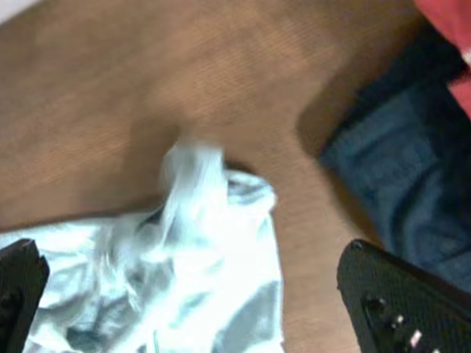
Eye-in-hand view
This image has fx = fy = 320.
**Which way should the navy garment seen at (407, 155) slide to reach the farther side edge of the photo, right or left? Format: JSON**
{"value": "left"}

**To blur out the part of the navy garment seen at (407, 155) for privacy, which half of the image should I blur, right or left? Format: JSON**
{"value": "right"}

